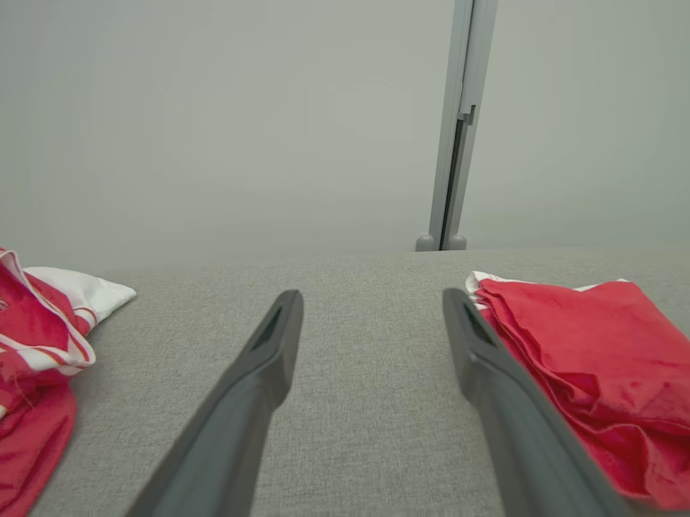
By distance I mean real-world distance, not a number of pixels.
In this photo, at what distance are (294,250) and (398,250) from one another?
0.755ft

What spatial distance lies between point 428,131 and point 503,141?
154mm

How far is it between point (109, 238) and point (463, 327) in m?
0.836

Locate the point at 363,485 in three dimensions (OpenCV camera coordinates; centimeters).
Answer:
(1.0, 12.4, 18.6)

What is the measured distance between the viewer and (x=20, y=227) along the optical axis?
2.402ft

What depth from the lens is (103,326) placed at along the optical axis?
32.7 cm

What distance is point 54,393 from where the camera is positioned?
0.241m

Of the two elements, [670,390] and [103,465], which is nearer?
[670,390]

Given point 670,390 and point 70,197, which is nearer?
point 670,390

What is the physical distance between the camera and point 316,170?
0.700 m

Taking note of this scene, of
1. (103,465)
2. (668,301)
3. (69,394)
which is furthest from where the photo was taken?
(668,301)

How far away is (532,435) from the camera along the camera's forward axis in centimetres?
5.7

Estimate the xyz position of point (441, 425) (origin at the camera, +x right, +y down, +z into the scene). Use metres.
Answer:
(0.061, 0.105, 0.212)

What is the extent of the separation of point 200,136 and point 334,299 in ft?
1.568

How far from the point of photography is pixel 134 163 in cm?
68.2

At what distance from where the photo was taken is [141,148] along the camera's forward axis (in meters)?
0.670

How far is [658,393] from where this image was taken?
0.498ft

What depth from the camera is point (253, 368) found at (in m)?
0.076

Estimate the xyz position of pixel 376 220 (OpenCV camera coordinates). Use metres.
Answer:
(0.070, -0.082, 0.757)

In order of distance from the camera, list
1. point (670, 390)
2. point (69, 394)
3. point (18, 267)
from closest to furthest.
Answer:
point (670, 390), point (69, 394), point (18, 267)

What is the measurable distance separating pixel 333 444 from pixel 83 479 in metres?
0.141

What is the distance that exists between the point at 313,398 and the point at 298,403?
0.010 m

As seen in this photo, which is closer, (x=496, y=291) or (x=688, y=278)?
(x=496, y=291)
